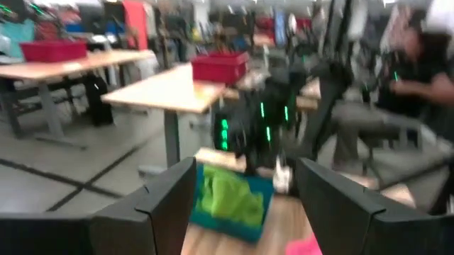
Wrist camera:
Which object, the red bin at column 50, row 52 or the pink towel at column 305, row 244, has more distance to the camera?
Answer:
The red bin.
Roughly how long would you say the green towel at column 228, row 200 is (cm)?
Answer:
About 17.3 cm.
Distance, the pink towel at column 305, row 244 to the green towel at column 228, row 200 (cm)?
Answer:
About 22.2 cm.
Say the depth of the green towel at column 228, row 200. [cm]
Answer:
About 57.3 cm.
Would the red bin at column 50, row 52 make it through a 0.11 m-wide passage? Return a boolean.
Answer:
False
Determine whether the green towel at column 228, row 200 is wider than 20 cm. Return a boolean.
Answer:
False
